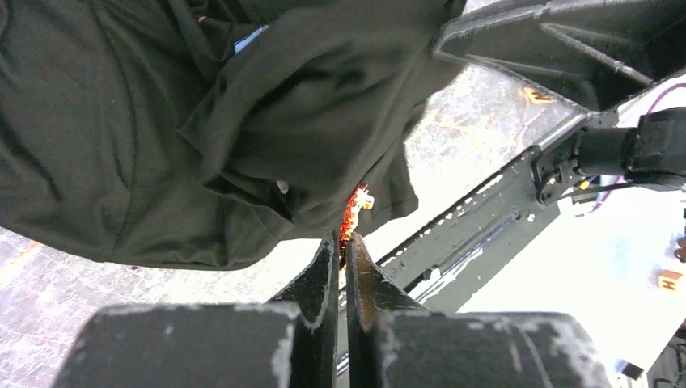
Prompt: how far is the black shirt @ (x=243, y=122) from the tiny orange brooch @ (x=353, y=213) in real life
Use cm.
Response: 8.5

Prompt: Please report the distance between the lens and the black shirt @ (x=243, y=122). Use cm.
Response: 18.3

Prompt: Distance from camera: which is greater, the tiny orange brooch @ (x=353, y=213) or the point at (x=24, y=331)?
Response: point at (x=24, y=331)

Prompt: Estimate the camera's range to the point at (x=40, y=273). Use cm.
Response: 22.4

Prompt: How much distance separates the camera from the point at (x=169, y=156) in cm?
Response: 24.8

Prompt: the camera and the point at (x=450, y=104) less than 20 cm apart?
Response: no

